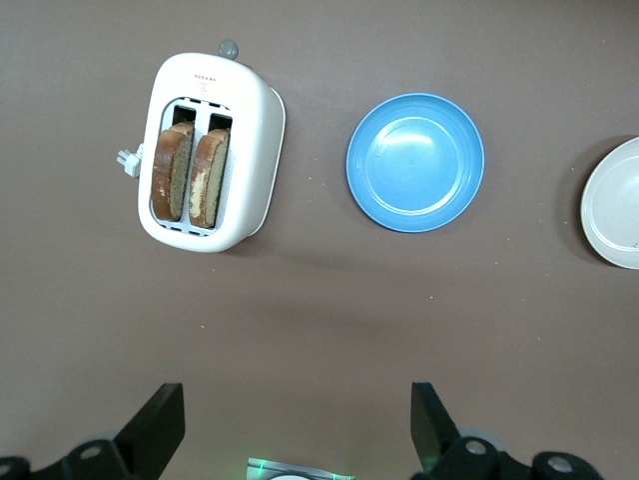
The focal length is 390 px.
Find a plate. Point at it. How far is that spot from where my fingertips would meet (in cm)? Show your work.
Where the fingertips would meet: pixel (298, 390), depth: about 16.4 cm
Plate: pixel (415, 149), depth: about 57.0 cm
Forward = object depth - fingertip depth = 57.0 - 16.4 = 40.6 cm
Right of the fingertips: about 14.8 cm
Down from the fingertips: about -20.2 cm
Straight-line distance = sqrt(forward^2 + right^2 + down^2) = sqrt(40.6^2 + 14.8^2 + (-20.2)^2) = 47.7 cm
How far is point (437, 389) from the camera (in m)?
0.651
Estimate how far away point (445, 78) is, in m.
0.557
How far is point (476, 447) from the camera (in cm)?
10.2
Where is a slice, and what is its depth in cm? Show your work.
Location: (172, 150)
Opposite edges: (162, 219), (177, 124)
Apparent span = sqrt((177 - 162)^2 + (219 - 124)^2) = 96 px
Real span: about 10.2 cm
Distance from the camera = focal length * real span / apparent span = 390 * 10.2 / 96 = 41.4 cm
